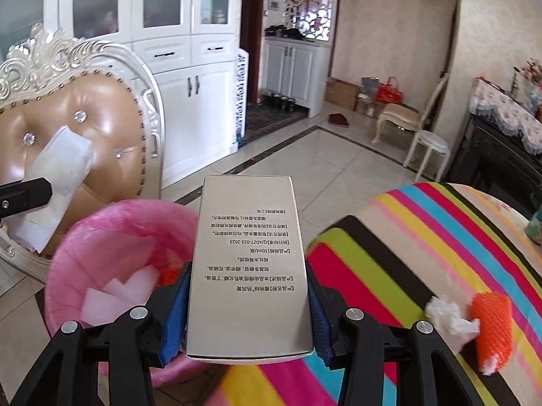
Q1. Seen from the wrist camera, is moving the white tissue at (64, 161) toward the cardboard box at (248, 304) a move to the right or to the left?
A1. Right.

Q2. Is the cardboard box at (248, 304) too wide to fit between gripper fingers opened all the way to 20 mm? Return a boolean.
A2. True

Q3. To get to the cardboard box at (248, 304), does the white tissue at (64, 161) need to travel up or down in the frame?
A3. Down.

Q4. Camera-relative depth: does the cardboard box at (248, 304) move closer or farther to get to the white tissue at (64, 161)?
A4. Farther.

